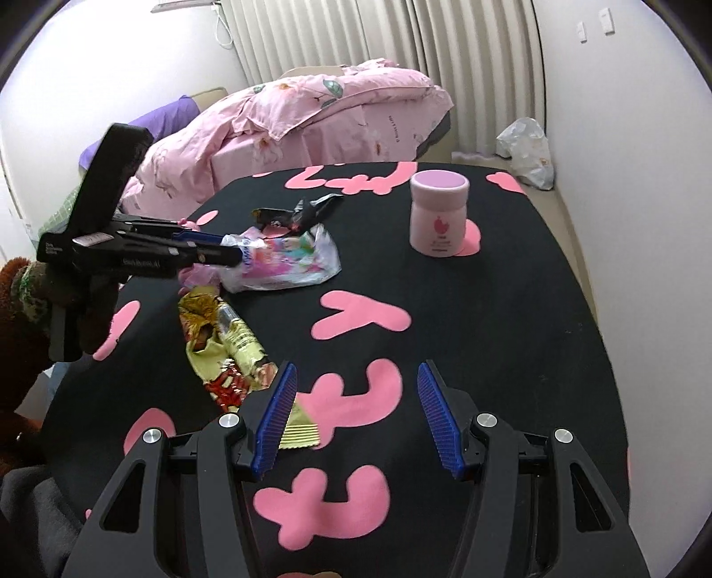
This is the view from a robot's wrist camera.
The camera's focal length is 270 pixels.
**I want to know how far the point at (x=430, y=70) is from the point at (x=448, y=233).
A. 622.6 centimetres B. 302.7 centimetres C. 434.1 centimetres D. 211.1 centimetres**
D

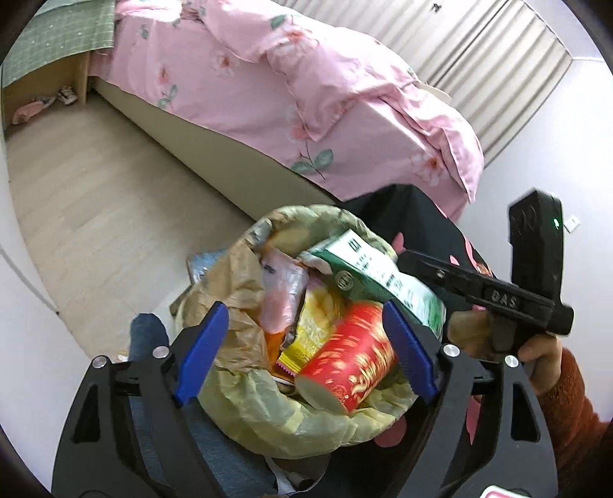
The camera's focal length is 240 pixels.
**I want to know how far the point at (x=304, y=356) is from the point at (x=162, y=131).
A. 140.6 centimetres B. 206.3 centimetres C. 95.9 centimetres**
C

